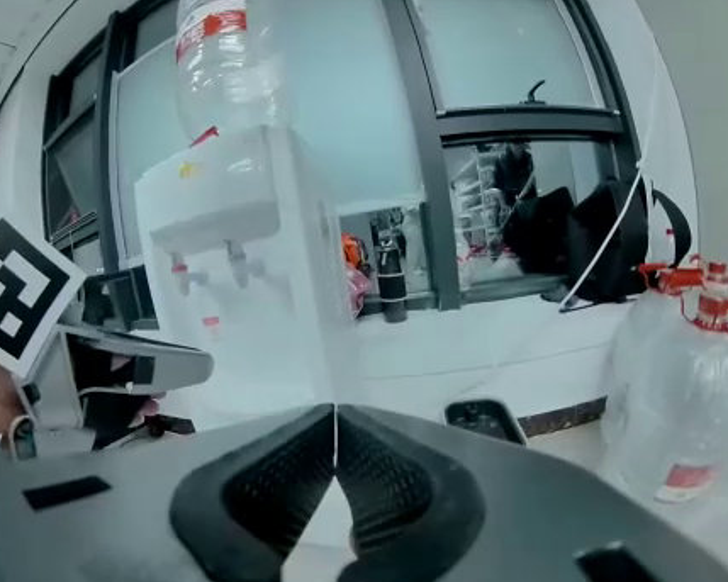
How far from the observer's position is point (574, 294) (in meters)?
0.769

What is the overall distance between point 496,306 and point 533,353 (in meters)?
0.246

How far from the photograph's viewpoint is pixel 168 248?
343 millimetres

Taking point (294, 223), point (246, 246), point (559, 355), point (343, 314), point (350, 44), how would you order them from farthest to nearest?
point (350, 44), point (559, 355), point (343, 314), point (246, 246), point (294, 223)

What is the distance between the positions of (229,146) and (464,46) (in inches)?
42.19

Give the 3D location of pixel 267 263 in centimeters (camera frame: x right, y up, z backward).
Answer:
(-13.8, 3.8, -34.9)

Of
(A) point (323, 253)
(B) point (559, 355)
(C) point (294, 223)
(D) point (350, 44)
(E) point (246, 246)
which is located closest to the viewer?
(C) point (294, 223)

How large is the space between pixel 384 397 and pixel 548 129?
3.705ft

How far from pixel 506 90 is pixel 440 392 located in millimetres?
1107

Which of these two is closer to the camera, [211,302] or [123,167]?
[211,302]

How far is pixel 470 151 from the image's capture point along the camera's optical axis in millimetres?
932

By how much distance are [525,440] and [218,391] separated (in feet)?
2.137

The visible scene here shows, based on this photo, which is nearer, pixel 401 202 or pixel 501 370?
pixel 501 370

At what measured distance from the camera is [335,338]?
0.408 m

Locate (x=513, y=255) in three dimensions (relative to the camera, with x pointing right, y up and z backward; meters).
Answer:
(0.642, 0.145, -1.025)

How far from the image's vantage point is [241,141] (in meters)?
0.281

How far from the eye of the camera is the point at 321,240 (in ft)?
1.289

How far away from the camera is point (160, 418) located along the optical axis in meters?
0.829

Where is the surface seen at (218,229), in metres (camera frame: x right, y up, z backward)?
(-0.208, 0.086, -0.326)

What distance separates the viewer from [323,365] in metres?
0.348

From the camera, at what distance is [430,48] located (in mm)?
752

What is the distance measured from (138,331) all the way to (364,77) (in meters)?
1.695

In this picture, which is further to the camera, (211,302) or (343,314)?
(343,314)
